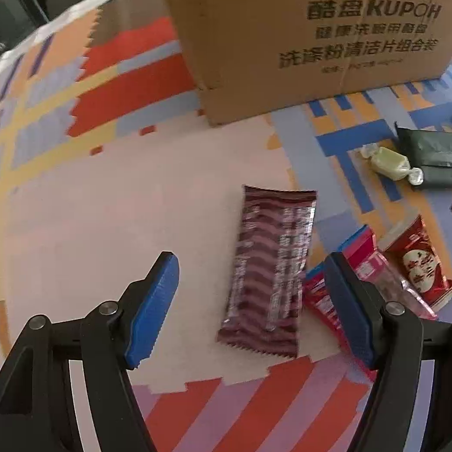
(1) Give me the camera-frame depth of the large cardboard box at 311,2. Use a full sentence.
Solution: The large cardboard box at 311,2 lies at roughly 4.3 inches from the camera.
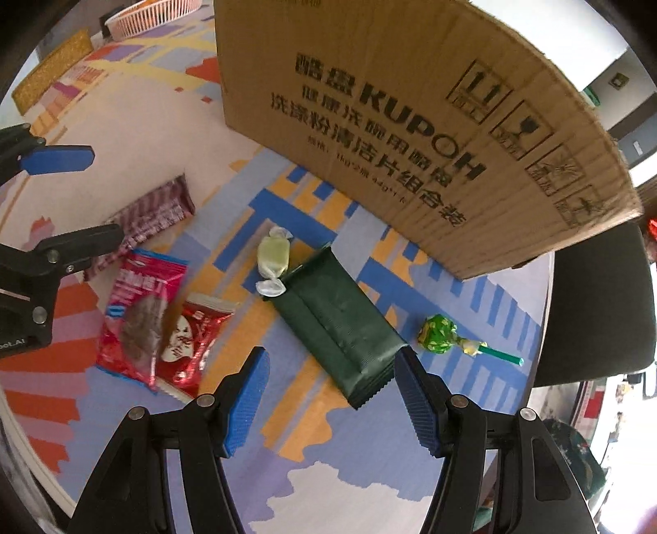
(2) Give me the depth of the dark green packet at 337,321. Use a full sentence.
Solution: The dark green packet at 337,321 lies at roughly 5.6 inches from the camera.
